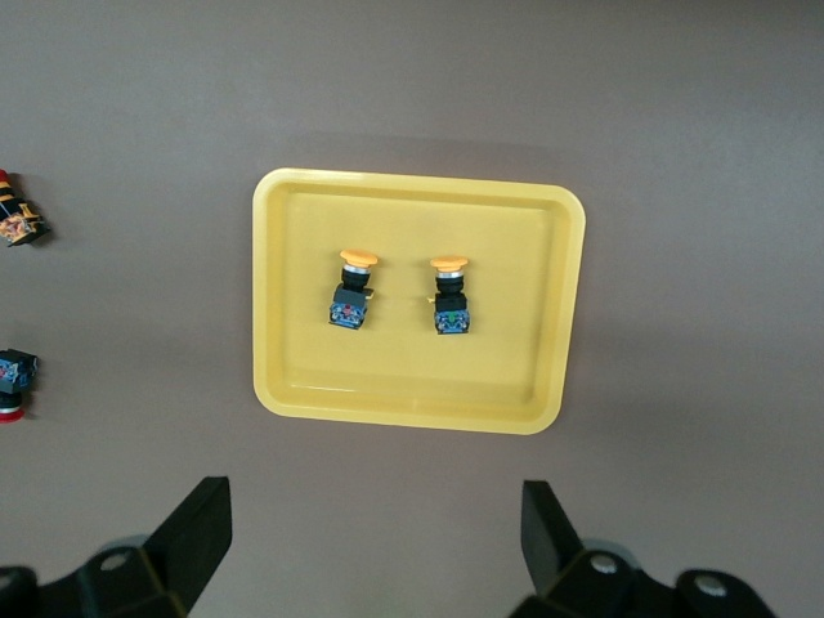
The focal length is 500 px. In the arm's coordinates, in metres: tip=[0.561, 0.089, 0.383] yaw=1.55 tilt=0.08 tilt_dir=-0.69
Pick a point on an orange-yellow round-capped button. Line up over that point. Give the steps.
Orange-yellow round-capped button: at (358, 258)
Spot straight below the gripper: (420, 301)
Gap right in the picture ~ -0.061 m
Gap up in the picture ~ 0.050 m
Picture right, in the arm's axes = (cos(yaw), sin(yaw)) = (cos(1.55), sin(1.55)) = (0.021, 1.000)
Picture up, in the arm's axes = (-sin(yaw), cos(yaw)) = (-1.000, 0.021)
Move = gap right * picture right + gap up * picture up = -0.061 * (0.021, 1.000) + 0.050 * (-1.000, 0.021) = (-0.051, -0.060) m
Target = tip + move = (0.561, 0.089) + (-0.051, -0.060) = (0.510, 0.029) m
Length of the move = sqrt((-0.051)**2 + (-0.060)**2) = 0.079 m
Already lined up (within 0.02 m)? 0.079 >= 0.02, so no
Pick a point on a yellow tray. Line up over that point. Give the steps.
Yellow tray: at (493, 379)
Spot straight below the gripper: (420, 301)
Gap right in the picture ~ 0.083 m
Gap up in the picture ~ -0.089 m
Picture right, in the arm's axes = (cos(yaw), sin(yaw)) = (cos(1.55), sin(1.55)) = (0.021, 1.000)
Picture up, in the arm's axes = (-sin(yaw), cos(yaw)) = (-1.000, 0.021)
Move = gap right * picture right + gap up * picture up = 0.083 * (0.021, 1.000) + (-0.089) * (-1.000, 0.021) = (0.091, 0.081) m
Target = tip + move = (0.561, 0.089) + (0.091, 0.081) = (0.652, 0.170) m
Length of the move = sqrt(0.091**2 + 0.081**2) = 0.122 m
Already lined up (within 0.02 m)? 0.122 >= 0.02, so no
